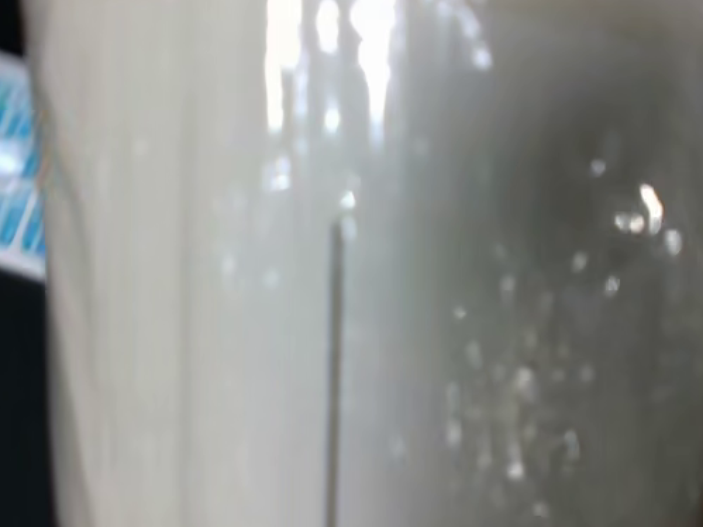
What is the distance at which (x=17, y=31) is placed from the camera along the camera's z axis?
0.318 metres

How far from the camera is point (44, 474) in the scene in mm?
304

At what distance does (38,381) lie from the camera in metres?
0.308

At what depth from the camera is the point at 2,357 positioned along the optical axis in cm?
30.7

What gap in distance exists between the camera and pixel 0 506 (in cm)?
30.0

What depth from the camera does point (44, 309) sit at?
0.310m
